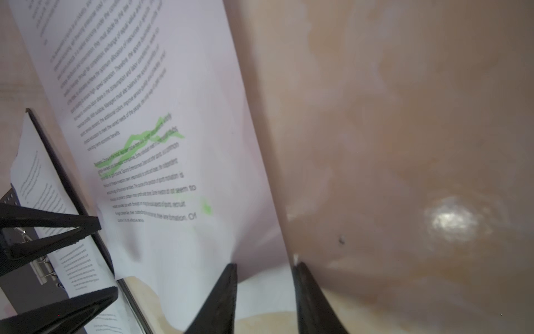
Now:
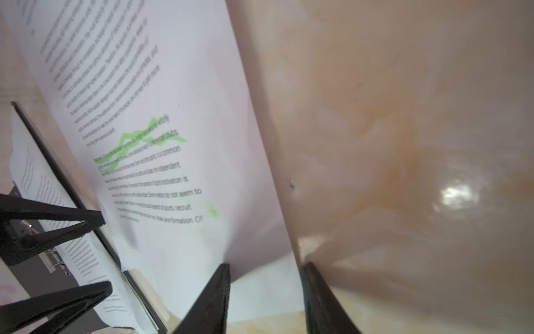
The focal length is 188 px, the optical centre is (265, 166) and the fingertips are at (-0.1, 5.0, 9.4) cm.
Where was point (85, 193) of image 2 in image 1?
[85, 200]
